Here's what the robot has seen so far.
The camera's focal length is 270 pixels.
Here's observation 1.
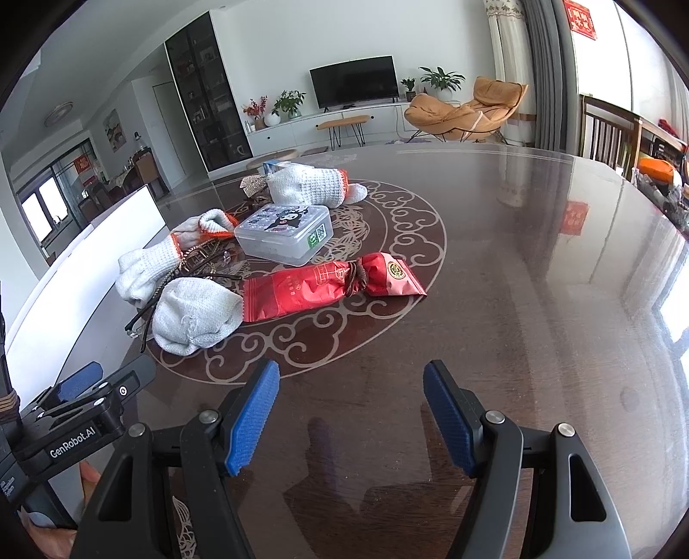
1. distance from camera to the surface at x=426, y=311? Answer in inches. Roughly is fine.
7in
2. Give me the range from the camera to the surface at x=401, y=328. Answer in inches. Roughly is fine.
7in
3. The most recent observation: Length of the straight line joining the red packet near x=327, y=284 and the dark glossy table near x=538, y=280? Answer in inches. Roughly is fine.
6in
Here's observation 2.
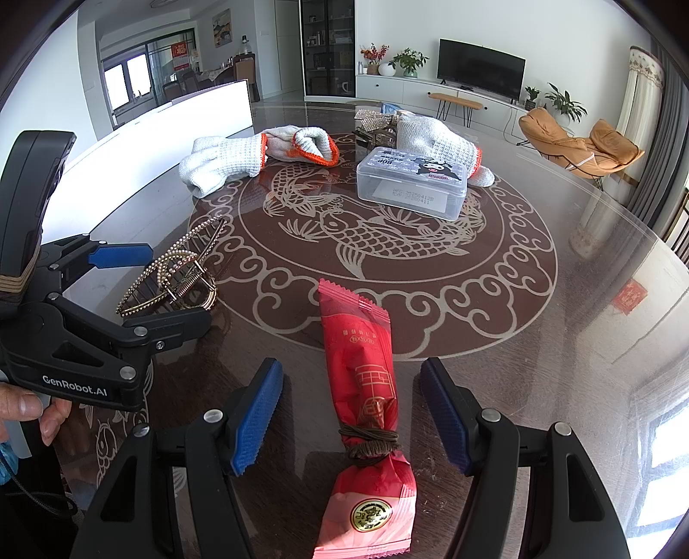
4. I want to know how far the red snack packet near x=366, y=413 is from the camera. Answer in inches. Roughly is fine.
3in
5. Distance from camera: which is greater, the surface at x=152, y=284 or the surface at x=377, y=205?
the surface at x=377, y=205
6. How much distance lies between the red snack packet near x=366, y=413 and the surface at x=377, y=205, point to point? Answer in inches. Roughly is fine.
7in
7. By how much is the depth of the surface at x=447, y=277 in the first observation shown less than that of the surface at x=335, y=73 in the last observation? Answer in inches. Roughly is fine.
87in
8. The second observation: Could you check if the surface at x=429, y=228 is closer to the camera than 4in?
nope
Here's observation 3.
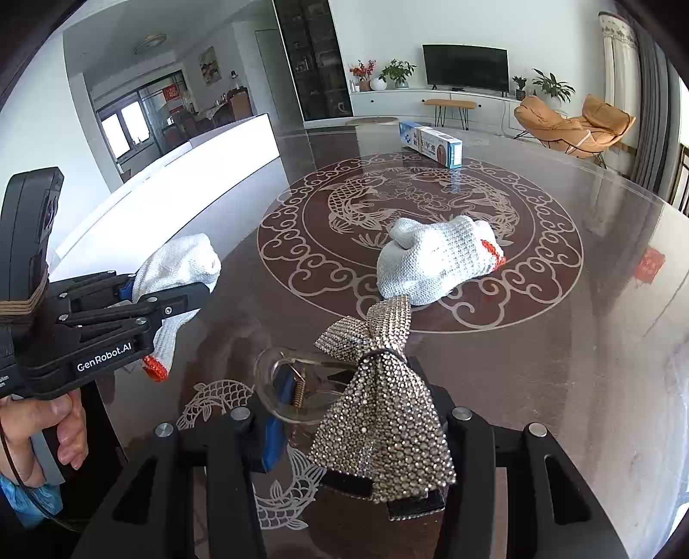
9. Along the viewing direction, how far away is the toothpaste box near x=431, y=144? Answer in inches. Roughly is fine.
13in
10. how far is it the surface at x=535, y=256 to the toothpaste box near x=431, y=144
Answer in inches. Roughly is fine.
9in
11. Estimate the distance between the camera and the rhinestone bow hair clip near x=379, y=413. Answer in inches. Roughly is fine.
3in
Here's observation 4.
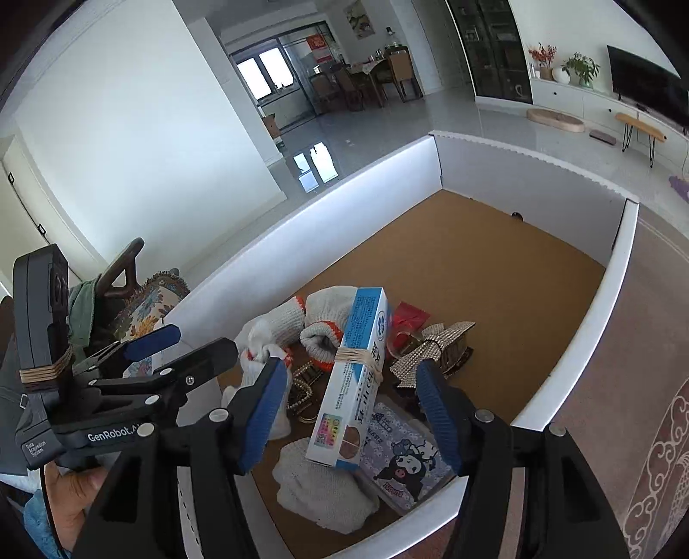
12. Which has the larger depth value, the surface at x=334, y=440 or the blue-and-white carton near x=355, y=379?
the blue-and-white carton near x=355, y=379
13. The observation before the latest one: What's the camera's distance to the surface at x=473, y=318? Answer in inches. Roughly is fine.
6in
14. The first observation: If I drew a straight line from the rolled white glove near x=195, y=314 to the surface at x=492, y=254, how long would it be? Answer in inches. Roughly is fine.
9in
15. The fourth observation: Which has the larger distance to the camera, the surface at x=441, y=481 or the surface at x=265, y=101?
the surface at x=265, y=101
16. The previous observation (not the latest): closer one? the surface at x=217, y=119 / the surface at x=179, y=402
the surface at x=179, y=402
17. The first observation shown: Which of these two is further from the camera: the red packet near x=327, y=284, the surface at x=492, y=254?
the surface at x=492, y=254
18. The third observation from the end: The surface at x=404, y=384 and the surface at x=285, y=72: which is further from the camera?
the surface at x=285, y=72
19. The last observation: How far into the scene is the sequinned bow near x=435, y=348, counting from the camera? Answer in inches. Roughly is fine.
7in
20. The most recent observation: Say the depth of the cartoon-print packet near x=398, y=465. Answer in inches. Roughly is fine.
7in
